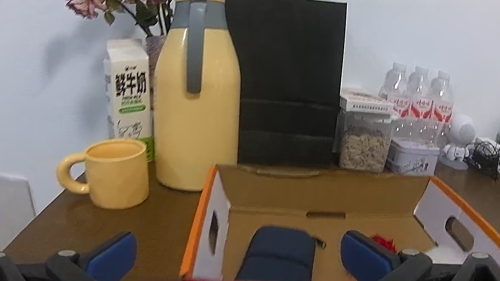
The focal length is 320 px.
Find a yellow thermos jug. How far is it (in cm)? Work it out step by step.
Pixel: (198, 99)
Opposite edges: (153, 89), (240, 89)
Size in pixels = 240 - 153 = 87 px
True size ~ 13.5 cm
Distance from the camera = focal length * true size / size in pixels = 320 * 13.5 / 87 = 49.7 cm
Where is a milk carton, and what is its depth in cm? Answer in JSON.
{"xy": [129, 95], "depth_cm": 54.9}
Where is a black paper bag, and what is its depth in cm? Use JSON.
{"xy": [288, 82], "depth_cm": 58.9}
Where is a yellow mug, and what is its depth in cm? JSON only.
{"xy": [112, 175], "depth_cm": 41.8}
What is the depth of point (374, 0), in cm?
62.0
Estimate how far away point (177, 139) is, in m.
0.477
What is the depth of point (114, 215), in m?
0.421
